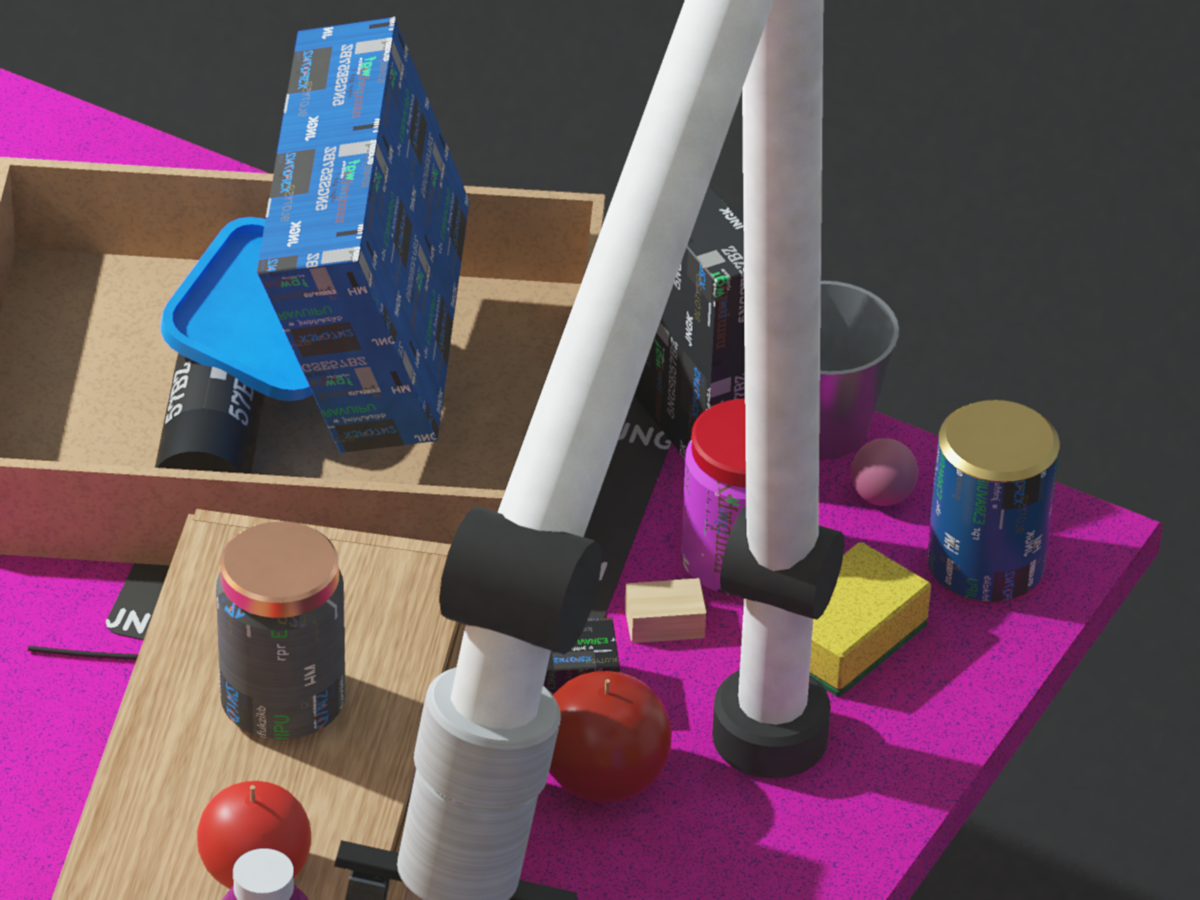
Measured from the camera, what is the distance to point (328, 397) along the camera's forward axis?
115.55 inches

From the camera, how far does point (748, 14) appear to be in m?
2.277

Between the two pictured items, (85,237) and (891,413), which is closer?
(85,237)

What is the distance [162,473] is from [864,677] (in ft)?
1.469

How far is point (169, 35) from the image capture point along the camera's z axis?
4583 mm

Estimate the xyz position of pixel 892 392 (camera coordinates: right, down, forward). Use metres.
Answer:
(0.260, -0.051, 4.223)

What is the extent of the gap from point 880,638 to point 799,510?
0.721ft

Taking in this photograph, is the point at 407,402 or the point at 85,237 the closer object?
the point at 407,402

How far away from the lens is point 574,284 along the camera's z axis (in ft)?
10.395

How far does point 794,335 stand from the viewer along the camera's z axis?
2.583m

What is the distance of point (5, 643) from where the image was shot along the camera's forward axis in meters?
2.908

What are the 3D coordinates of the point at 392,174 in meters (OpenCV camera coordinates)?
(-0.128, -0.170, 2.931)

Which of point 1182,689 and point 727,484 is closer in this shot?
point 727,484

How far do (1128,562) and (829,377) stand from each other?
8.71 inches

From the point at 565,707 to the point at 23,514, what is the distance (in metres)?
0.386

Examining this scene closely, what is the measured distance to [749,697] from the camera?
2.818m

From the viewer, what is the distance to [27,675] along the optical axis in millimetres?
2888
